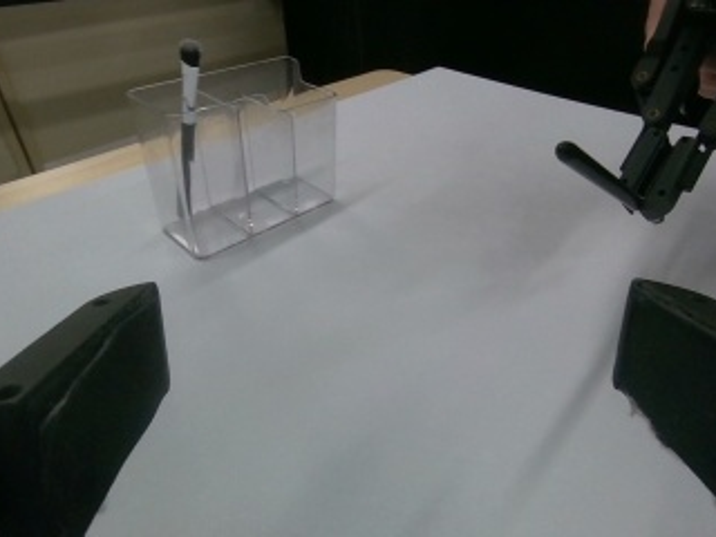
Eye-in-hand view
(1) Depth-wise, which is further back, the spot at pixel (7,133) or the spot at pixel (278,486)?
Solution: the spot at pixel (7,133)
(2) Which of these is closer to the viewer: the spot at pixel (88,23) or the spot at pixel (430,133)?
Solution: the spot at pixel (430,133)
(3) Okay, the spot at pixel (117,309) versus the spot at pixel (86,206): which one's closer to the camera?
Solution: the spot at pixel (117,309)
(4) Depth to the spot at pixel (283,338), please. Answer in mm.
Solution: roughly 271 mm
